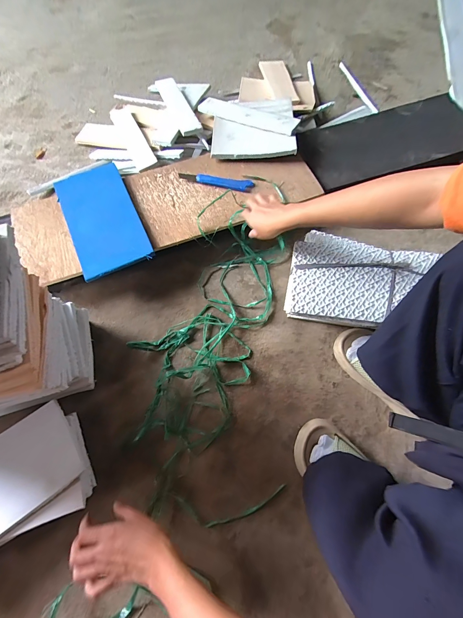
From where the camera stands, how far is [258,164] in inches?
26.77

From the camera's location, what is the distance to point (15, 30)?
3.288 feet

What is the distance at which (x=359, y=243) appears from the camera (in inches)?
23.06

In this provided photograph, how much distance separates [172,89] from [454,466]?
1.053 metres

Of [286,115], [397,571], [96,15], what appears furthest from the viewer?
[96,15]

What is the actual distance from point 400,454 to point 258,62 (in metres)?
1.221

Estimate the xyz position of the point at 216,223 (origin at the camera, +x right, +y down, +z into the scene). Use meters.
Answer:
(-0.033, -0.194, 0.633)

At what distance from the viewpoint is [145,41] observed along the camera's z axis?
105.1cm

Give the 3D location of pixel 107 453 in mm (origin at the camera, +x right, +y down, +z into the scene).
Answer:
(-225, 264, 507)

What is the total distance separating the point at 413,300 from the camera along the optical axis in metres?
0.370

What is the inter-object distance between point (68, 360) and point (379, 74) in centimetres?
130.2

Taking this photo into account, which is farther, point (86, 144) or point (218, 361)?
point (86, 144)

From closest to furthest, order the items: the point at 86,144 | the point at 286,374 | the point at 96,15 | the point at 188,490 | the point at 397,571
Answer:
the point at 397,571, the point at 188,490, the point at 286,374, the point at 86,144, the point at 96,15

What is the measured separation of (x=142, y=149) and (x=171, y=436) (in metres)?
0.704

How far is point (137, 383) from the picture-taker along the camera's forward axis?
0.564 m

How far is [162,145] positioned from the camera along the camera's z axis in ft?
2.406

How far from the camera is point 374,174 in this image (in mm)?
726

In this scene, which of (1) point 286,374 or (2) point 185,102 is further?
(2) point 185,102

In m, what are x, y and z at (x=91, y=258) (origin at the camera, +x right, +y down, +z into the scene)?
(-0.295, -0.107, 0.587)

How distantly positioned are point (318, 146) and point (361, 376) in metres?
0.603

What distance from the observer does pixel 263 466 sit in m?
0.508

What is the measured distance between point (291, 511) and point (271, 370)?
0.811 ft

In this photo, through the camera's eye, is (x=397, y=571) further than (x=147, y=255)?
No
